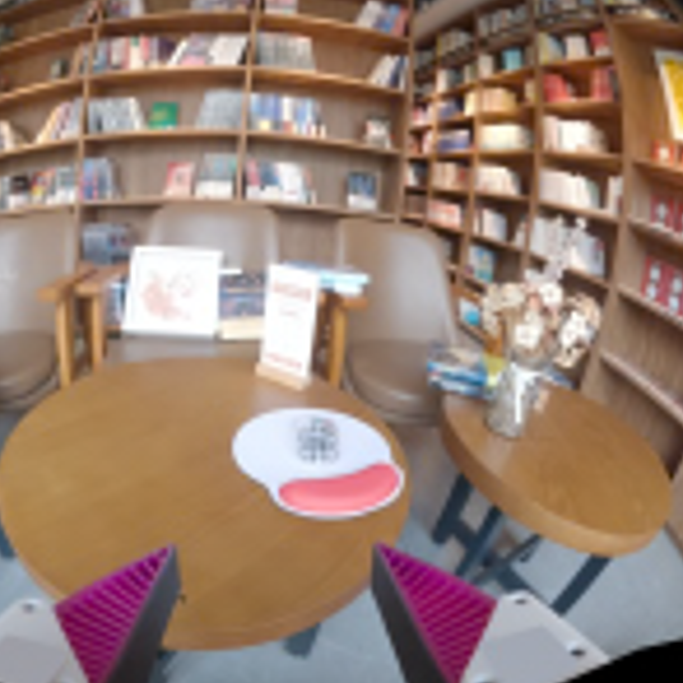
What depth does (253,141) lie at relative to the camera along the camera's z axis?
2.15m

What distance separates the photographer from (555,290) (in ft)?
1.95

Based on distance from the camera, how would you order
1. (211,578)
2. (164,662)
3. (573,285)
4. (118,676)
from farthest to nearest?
1. (573,285)
2. (164,662)
3. (211,578)
4. (118,676)

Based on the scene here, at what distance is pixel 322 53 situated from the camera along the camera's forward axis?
6.662ft

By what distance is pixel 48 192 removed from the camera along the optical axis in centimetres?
175.0

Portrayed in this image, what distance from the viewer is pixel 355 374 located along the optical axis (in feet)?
3.75

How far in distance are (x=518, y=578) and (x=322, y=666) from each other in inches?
22.22

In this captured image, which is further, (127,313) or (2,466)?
(127,313)

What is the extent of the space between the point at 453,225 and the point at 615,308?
6.366ft

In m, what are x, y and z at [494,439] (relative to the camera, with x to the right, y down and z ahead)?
(0.289, 0.170, 0.703)

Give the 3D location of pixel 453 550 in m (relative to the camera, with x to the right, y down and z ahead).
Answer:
(0.367, 0.623, 1.104)

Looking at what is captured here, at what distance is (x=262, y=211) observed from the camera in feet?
4.41

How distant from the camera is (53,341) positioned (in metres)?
1.02

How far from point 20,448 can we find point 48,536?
0.647 ft

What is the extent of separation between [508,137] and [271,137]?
179.4 cm

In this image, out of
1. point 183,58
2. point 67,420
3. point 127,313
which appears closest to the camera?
point 67,420

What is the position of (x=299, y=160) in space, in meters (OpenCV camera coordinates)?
(-0.213, -1.099, 2.274)

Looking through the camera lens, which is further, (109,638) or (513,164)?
(513,164)

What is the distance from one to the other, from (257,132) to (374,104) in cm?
82.8

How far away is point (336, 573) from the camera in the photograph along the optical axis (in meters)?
0.38

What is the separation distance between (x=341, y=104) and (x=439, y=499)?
2.21 meters

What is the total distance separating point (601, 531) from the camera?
486 millimetres

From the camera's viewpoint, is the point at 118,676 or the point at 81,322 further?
the point at 81,322
